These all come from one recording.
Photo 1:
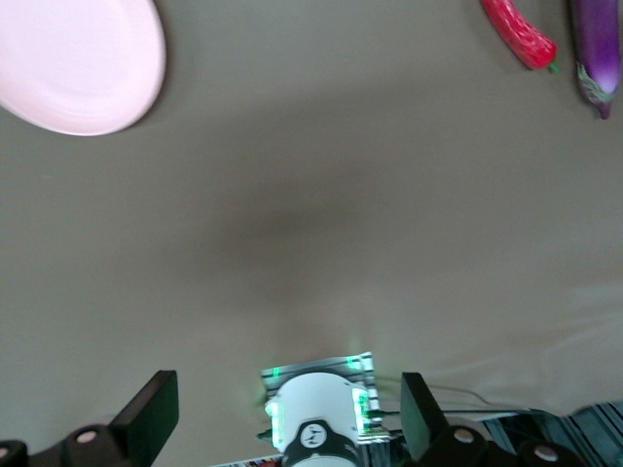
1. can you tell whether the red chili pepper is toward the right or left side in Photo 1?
right
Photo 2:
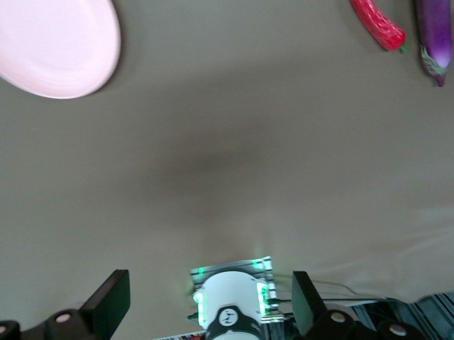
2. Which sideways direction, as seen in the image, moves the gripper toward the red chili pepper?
right
